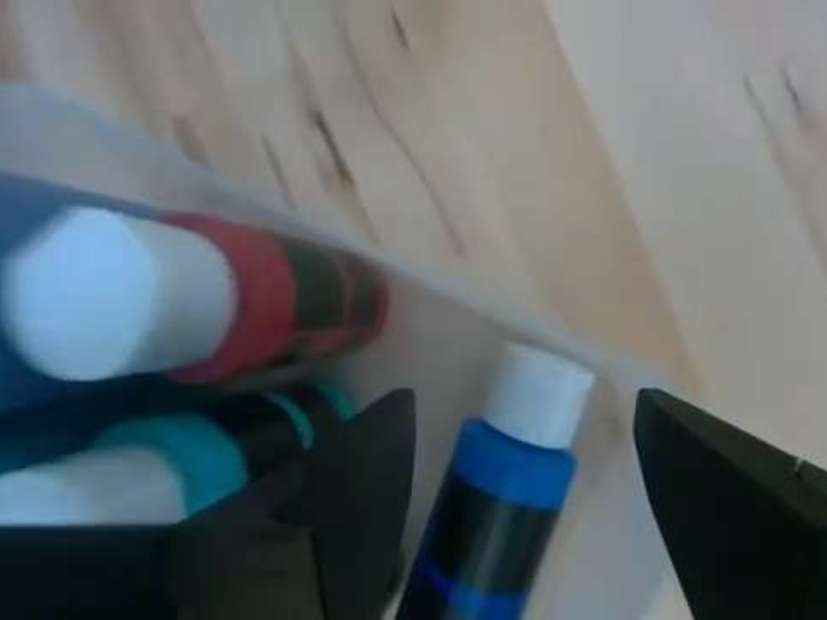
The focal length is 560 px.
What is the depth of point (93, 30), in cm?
19.9
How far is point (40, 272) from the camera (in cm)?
8.7
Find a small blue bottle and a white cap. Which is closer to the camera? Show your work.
Small blue bottle: at (512, 464), depth ≈ 14.4 cm
White cap: at (119, 295), depth ≈ 8.5 cm
Comparison: 8.5 < 14.4
Closer: white cap
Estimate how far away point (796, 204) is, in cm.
16.3
